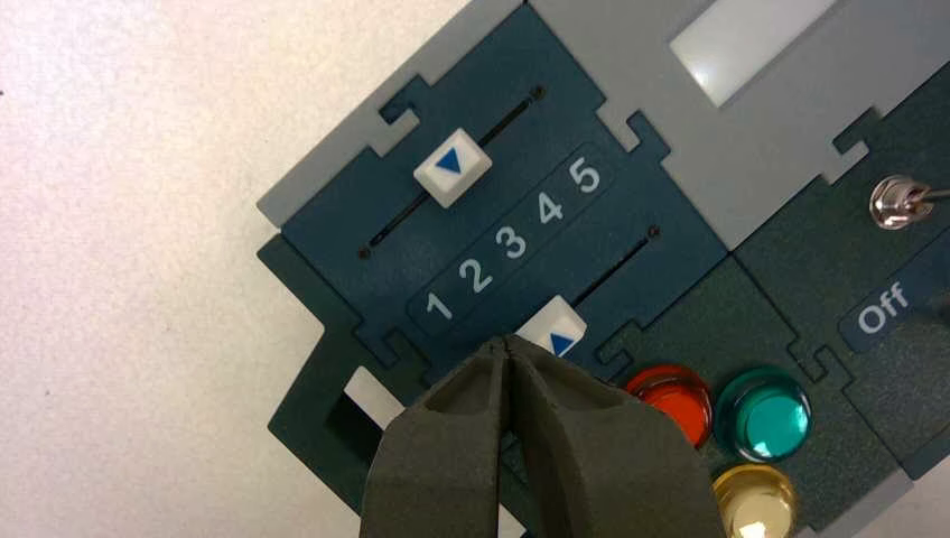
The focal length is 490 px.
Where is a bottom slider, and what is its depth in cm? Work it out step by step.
Location: (555, 330)
Opposite edges: (537, 313), (569, 348)
Apparent size = sqrt((569 - 537)^2 + (348 - 313)^2) = 47 px
True size ≈ 1.4 cm
Depth = focal length * true size / apparent size = 490 * 1.4 / 47 = 14.6 cm
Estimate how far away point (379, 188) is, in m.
0.146
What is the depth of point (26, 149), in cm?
22.3
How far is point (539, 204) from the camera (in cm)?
14.9
